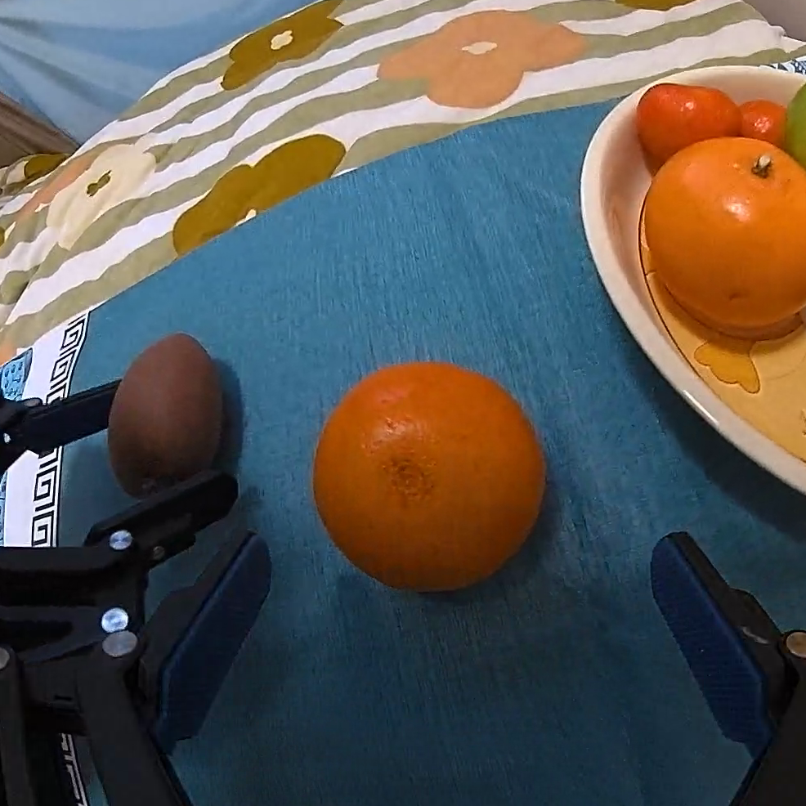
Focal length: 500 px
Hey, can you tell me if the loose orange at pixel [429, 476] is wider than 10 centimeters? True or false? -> False.
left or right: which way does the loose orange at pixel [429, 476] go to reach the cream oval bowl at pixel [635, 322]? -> right
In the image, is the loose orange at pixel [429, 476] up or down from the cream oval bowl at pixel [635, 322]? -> down
